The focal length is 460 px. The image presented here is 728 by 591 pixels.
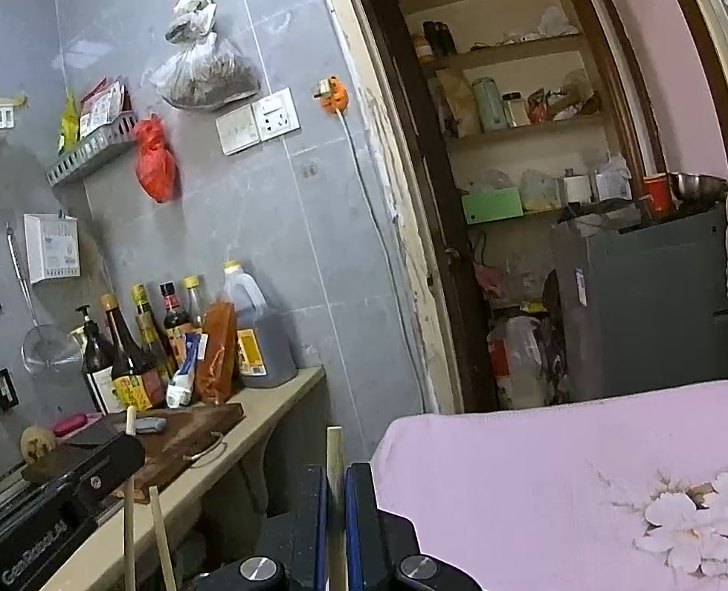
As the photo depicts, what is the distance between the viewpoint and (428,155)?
1575 mm

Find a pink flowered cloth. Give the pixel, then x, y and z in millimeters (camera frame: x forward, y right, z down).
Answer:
(659, 455), at (370, 302, 147)

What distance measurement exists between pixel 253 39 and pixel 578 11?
1.590 metres

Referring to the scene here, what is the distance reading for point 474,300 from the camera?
5.310ft

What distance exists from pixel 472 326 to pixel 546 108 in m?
1.073

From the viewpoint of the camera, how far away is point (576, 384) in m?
1.433

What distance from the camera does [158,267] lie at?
98.8cm

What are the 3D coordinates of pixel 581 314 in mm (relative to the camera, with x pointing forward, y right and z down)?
(1220, 629, 38)

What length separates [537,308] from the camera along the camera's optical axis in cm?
181.8

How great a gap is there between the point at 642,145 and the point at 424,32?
3.535ft

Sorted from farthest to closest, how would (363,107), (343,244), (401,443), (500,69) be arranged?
(500,69) > (343,244) > (363,107) > (401,443)

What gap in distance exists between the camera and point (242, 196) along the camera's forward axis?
0.883 metres

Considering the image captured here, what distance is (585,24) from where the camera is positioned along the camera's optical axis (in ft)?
5.166

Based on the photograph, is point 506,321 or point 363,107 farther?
point 506,321

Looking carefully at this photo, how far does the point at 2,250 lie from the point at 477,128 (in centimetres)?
182.5

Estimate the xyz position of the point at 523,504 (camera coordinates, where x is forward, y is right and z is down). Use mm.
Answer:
(366, 149, 184)

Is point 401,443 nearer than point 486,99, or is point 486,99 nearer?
point 401,443

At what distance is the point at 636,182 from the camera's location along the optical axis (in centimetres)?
163.8
